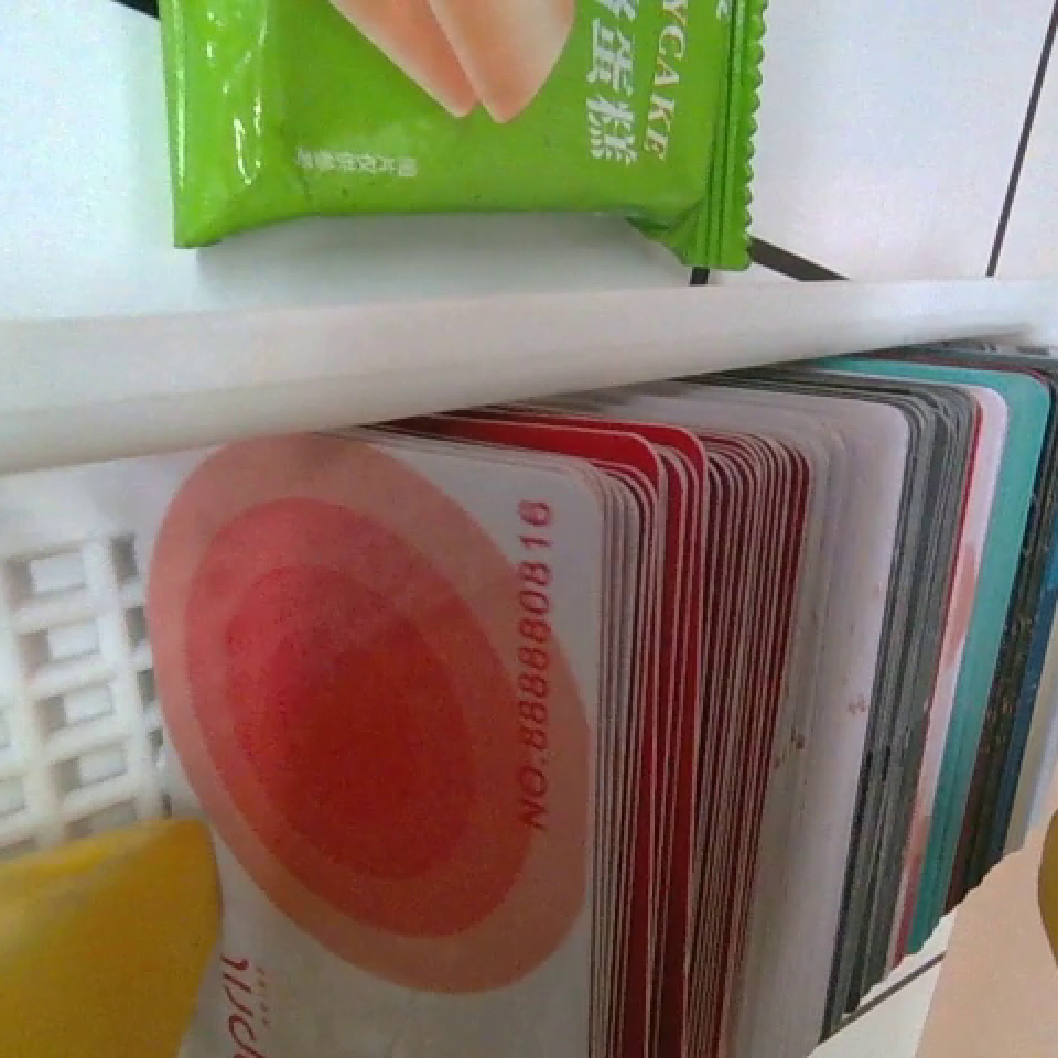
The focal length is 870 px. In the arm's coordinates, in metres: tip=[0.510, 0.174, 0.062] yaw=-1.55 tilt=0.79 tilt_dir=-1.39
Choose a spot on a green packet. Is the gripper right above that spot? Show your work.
Green packet: at (307, 104)
Where the gripper would land: (408, 717)
Gap right in the picture ≈ -0.010 m
Gap up in the picture ≈ 0.075 m
Picture right, in the arm's axes = (cos(yaw), sin(yaw)) = (cos(-1.55), sin(-1.55)) = (0.021, -1.000)
Picture up, in the arm's axes = (-sin(yaw), cos(yaw)) = (1.000, 0.021)
Move = gap right · picture right + gap up · picture up = -0.010 · (0.021, -1.000) + 0.075 · (1.000, 0.021) = (0.075, 0.012) m
Target = tip + move = (0.510, 0.174) + (0.075, 0.012) = (0.585, 0.186) m
Distance to move = √(0.075² + 0.012²) = 0.076 m
Lined up (within 0.02 m)? 0.076 ≥ 0.02, so no
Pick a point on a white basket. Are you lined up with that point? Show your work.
White basket: at (27, 704)
Where the gripper would land: (408, 717)
Gap right in the picture ≈ -0.043 m
Gap up in the picture ≈ 0.020 m
Picture right, in the arm's axes = (cos(yaw), sin(yaw)) = (cos(-1.55), sin(-1.55)) = (0.021, -1.000)
Picture up, in the arm's axes = (-sin(yaw), cos(yaw)) = (1.000, 0.021)
Move = gap right · picture right + gap up · picture up = -0.043 · (0.021, -1.000) + 0.020 · (1.000, 0.021) = (0.019, 0.043) m
Target = tip + move = (0.510, 0.174) + (0.019, 0.043) = (0.529, 0.217) m
Distance to move = √(0.019² + 0.043²) = 0.047 m
Lined up (within 0.02 m)? 0.047 ≥ 0.02, so no
